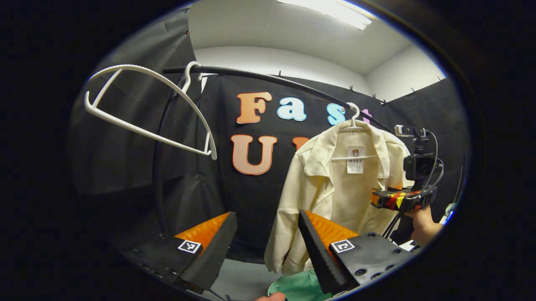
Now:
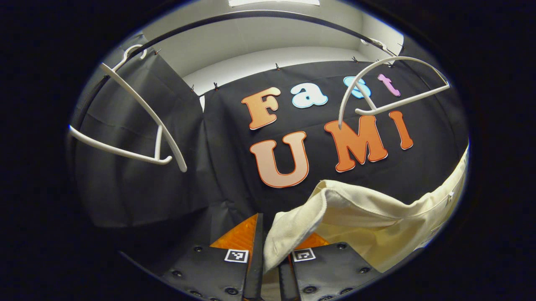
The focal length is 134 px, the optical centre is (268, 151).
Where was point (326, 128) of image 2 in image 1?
[294, 140]
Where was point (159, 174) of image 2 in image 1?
[159, 145]
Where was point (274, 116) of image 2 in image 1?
[258, 117]
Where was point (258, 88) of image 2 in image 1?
[255, 89]
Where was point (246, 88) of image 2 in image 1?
[245, 85]
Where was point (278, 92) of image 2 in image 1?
[269, 98]
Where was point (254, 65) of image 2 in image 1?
[262, 61]
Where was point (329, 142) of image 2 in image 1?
[292, 151]
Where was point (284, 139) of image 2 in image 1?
[260, 139]
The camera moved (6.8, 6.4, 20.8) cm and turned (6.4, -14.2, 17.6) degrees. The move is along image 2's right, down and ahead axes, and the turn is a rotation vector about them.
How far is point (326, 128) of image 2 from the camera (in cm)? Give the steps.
Same point in image 1: (294, 140)
Lens distortion: too large to triangulate
Depth ≈ 69.7 cm
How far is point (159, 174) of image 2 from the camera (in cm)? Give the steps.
Same point in image 1: (159, 145)
Lens distortion: too large to triangulate
Depth ≈ 45.1 cm
